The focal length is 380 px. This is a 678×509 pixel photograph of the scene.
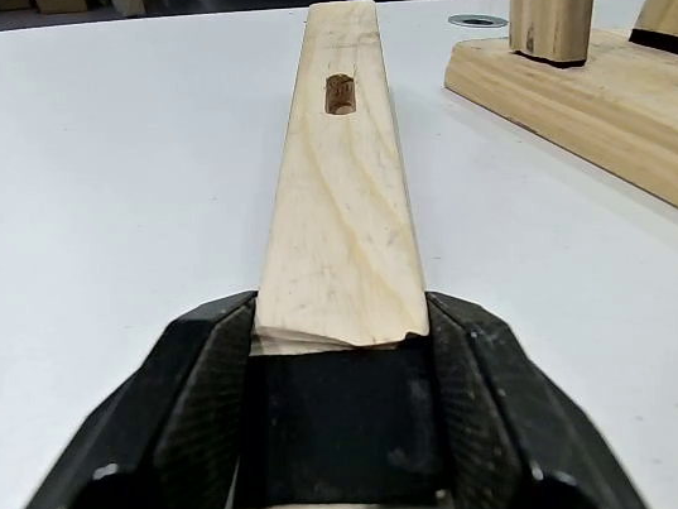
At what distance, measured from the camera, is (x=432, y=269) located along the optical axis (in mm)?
122

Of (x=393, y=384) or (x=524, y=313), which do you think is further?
(x=524, y=313)

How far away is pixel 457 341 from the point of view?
6.9 centimetres

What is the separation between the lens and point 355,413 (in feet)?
0.247

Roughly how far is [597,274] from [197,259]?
0.421 feet

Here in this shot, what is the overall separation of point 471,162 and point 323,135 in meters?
0.078

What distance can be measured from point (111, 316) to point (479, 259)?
11.3 cm

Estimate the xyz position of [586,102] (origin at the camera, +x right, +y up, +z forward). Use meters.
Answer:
(0.110, 0.067, 0.172)

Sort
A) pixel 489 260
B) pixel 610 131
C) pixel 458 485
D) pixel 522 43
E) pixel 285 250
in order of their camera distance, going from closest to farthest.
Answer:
pixel 458 485
pixel 285 250
pixel 489 260
pixel 610 131
pixel 522 43

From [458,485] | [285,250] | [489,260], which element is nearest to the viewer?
[458,485]

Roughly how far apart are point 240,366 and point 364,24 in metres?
0.182

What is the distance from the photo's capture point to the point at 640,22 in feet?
0.784

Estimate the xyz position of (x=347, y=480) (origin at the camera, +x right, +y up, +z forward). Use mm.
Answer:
(2, -42, 69)

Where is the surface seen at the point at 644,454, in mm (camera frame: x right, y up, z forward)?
(65, -42, 77)

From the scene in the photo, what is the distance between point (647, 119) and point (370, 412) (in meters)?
0.161

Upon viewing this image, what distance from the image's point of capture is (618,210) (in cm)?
14.5

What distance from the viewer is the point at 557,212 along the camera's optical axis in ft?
0.473

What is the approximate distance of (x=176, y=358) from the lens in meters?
0.063

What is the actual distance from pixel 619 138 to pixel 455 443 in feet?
0.517

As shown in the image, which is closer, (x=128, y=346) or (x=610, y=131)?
(x=128, y=346)

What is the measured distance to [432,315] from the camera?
0.276 feet

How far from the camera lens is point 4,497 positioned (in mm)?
75

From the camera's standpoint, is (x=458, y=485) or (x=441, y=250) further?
(x=441, y=250)
